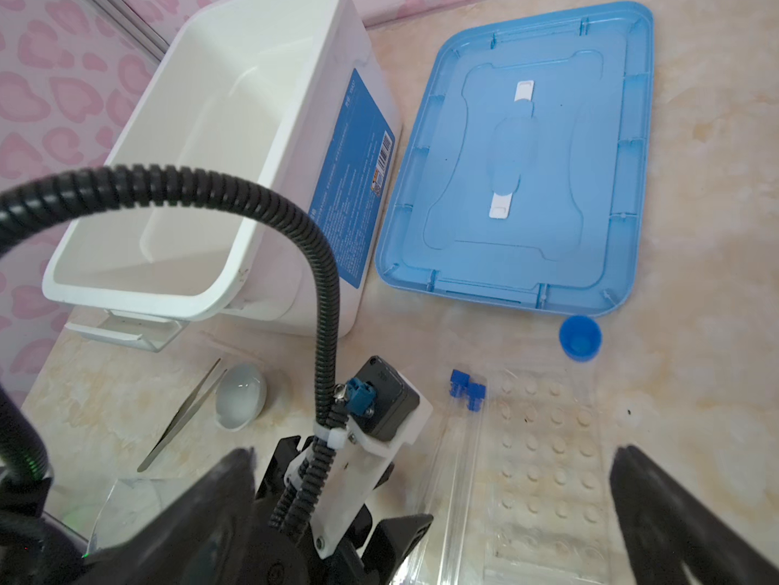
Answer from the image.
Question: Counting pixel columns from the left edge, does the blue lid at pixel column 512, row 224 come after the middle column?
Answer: yes

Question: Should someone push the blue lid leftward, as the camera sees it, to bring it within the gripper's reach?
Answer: yes

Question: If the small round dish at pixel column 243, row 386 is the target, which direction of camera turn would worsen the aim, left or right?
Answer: right

